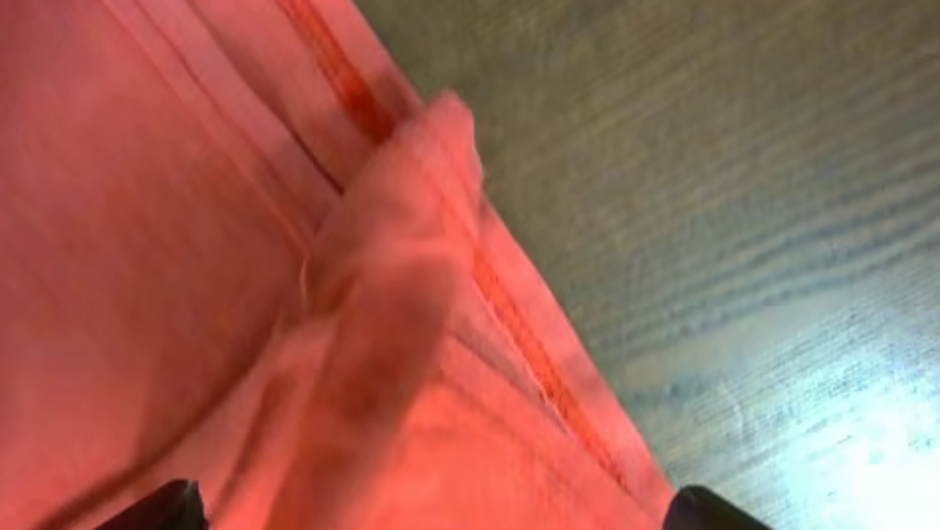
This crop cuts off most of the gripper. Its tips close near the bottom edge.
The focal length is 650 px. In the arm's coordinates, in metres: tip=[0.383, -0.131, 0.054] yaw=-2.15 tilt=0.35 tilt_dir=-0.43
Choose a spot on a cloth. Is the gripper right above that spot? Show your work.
Cloth: pixel (24, 384)
Spot straight below the gripper: (449, 400)
Gap right in the image ≈ -0.113 m
Gap up in the image ≈ 0.000 m
Image right, in the arm's axes = (cos(yaw), sin(yaw)) = (cos(-2.15), sin(-2.15)) = (-0.547, -0.837)
Image up, in the arm's axes = (-sin(yaw), cos(yaw)) = (0.837, -0.547)
Move = gap right × image right + gap up × image up = -0.113 × (-0.547, -0.837) + 0.000 × (0.837, -0.547) = (0.062, 0.095) m
Goal = tip + move = (0.383, -0.131) + (0.062, 0.095) = (0.445, -0.036) m
Length of the move = √(0.062² + 0.095²) = 0.113 m
Lined up (within 0.02 m)? 0.113 ≥ 0.02, so no
